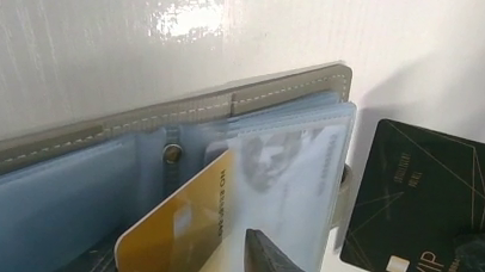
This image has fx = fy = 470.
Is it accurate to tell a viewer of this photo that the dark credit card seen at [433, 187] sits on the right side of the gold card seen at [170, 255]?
yes
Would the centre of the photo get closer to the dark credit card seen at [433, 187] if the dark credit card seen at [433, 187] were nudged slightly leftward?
yes
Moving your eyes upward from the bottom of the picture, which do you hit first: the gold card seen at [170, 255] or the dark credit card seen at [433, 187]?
the gold card
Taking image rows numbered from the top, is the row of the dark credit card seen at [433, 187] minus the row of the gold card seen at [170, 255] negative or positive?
negative
